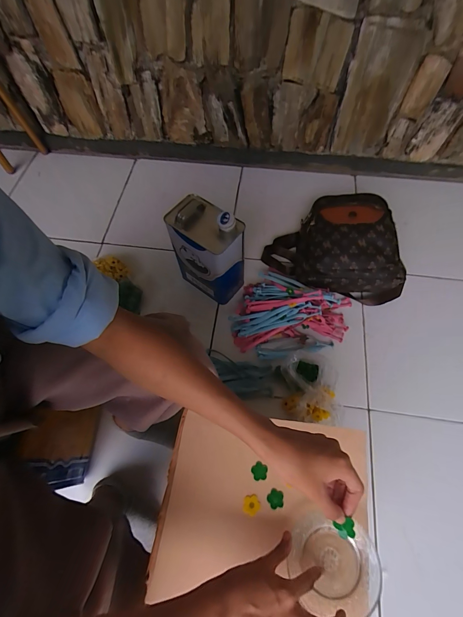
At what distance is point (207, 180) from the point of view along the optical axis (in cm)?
107.2

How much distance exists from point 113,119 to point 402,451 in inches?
48.59

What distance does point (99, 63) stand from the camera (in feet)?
2.674

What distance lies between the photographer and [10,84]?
868 millimetres

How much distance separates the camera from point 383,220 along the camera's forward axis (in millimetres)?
718

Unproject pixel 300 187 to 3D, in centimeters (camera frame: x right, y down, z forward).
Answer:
(24.3, -42.6, 103.4)

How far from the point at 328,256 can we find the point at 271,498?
1.760ft

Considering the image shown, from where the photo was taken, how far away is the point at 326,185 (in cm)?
102.2

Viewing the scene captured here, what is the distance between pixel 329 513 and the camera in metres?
0.300

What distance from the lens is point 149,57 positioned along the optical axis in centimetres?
78.9

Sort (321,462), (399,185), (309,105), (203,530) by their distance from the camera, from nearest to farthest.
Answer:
(321,462), (203,530), (309,105), (399,185)

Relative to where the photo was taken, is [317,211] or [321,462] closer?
[321,462]

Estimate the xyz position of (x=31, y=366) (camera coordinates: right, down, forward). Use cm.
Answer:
(-25.8, 7.5, 38.0)

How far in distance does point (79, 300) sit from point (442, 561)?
2.683 feet

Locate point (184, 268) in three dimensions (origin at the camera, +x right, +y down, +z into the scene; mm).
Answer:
(-124, -107, 776)

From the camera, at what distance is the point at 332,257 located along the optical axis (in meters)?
0.720

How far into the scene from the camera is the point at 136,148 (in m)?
1.008

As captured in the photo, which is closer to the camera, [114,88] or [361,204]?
[361,204]

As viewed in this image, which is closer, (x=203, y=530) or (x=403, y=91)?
(x=203, y=530)

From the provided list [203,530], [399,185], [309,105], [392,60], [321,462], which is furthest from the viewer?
[399,185]

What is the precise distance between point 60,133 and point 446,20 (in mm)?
1106

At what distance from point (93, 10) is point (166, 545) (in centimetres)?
111.3

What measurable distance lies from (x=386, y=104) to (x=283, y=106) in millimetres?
282
